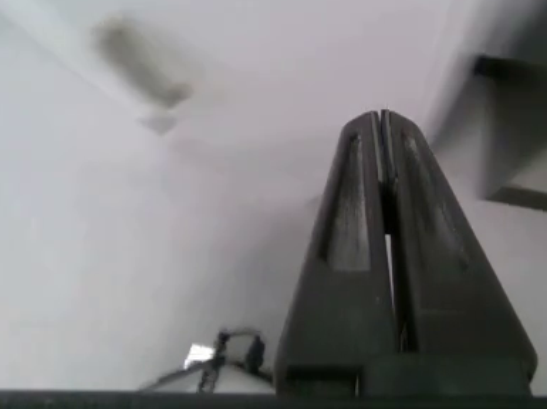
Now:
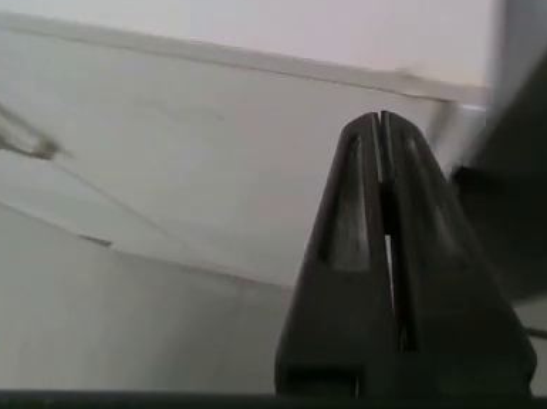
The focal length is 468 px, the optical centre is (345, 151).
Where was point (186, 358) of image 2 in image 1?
[254, 229]
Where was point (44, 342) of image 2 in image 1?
[128, 206]
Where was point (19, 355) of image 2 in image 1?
[106, 215]
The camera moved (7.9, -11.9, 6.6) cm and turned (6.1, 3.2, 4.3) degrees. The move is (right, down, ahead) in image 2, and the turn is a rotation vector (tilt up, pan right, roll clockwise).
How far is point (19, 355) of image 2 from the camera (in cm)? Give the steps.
Match in image 1: (106, 215)
Lens distortion: small
Without the rotation = (106, 215) rotated by (-6.1, -3.2, -4.3) degrees = (74, 289)
Disparity in y = 289 - 355 = -66 px
Pixels from centre = 289 - 151 = 138 px
Depth = (focal length × move down - pixels from centre × move ahead) / disparity = (468 × (-11.9) - 138 × 6.6) / (-66) = (-5569.2 - 910.8) / (-66) = -6480 / (-66) = 98.2 cm
